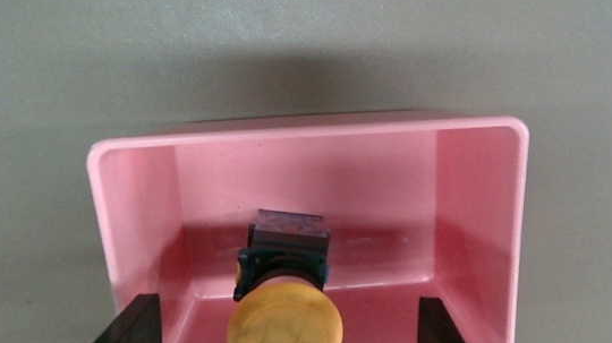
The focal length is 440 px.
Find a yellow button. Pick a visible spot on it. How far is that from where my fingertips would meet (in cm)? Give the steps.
Where the fingertips would meet: pixel (293, 308), depth ≈ 16.4 cm
Yellow button: pixel (286, 327), depth ≈ 14.4 cm
Ahead = object depth - fingertip depth = 14.4 - 16.4 = -2.0 cm
Right of the fingertips ≈ -0.1 cm
Down from the fingertips ≈ -0.1 cm
Distance = √(ahead² + right² + down²) = √((-2.0)² + (-0.1)² + (-0.1)²) = 2.0 cm
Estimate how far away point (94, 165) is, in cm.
13.5
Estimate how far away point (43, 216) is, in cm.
21.2
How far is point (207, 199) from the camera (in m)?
0.21
